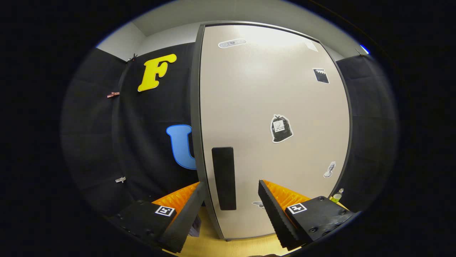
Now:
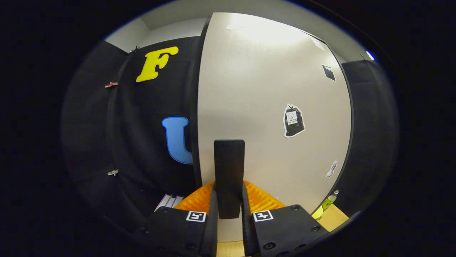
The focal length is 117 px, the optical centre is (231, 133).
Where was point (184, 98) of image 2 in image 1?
[186, 106]
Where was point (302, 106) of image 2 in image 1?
[291, 113]
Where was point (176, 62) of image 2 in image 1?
[175, 70]
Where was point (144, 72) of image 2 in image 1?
[144, 81]
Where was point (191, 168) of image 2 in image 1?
[195, 173]
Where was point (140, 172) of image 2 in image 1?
[147, 179]
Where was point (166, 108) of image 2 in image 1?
[170, 117]
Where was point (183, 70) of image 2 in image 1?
[183, 79]
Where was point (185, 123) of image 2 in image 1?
[188, 131]
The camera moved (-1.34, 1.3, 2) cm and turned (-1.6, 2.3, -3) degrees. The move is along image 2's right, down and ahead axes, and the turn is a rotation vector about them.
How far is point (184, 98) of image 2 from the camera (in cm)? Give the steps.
Match in image 1: (186, 106)
Lens distortion: too large to triangulate
Estimated depth ≈ 58.2 cm
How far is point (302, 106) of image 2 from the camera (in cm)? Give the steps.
Match in image 1: (291, 113)
Lens distortion: too large to triangulate
Estimated depth ≈ 15.9 cm
